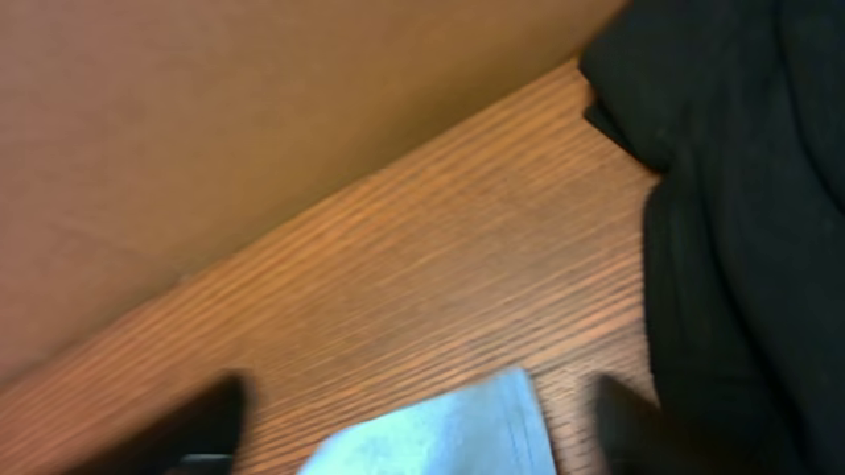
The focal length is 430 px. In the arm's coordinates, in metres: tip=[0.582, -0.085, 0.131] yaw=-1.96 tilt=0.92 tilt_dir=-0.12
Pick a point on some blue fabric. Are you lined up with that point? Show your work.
Blue fabric: at (470, 433)
Spot straight below the gripper: (509, 418)
Error right in the image ≈ -0.020 m
Error up in the image ≈ -0.007 m
Image right, in the arm's axes = (cos(yaw), sin(yaw)) = (cos(-1.96), sin(-1.96)) = (-0.379, -0.925)
Image up, in the arm's axes = (-sin(yaw), cos(yaw)) = (0.925, -0.379)
Move = error right × image right + error up × image up = -0.020 × (-0.379, -0.925) + (-0.007) × (0.925, -0.379) = (0.001, 0.021) m
New position = tip + move = (0.582, -0.085) + (0.001, 0.021) = (0.583, -0.064) m
Distance to move = √(0.001² + 0.021²) = 0.021 m
Lined up (within 0.02 m)? 0.021 ≥ 0.02, so no
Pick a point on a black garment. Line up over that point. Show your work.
Black garment: at (714, 73)
Spot straight below the gripper: (509, 418)
Error right in the image ≈ 0.126 m
Error up in the image ≈ 0.165 m
Image right, in the arm's axes = (cos(yaw), sin(yaw)) = (cos(-1.96), sin(-1.96)) = (-0.379, -0.925)
Image up, in the arm's axes = (-sin(yaw), cos(yaw)) = (0.925, -0.379)
Move = error right × image right + error up × image up = 0.126 × (-0.379, -0.925) + 0.165 × (0.925, -0.379) = (0.105, -0.179) m
New position = tip + move = (0.582, -0.085) + (0.105, -0.179) = (0.687, -0.264) m
Distance to move = √(0.105² + (-0.179)²) = 0.208 m
Lined up before the move (within 0.02 m)? 0.208 ≥ 0.02, so no
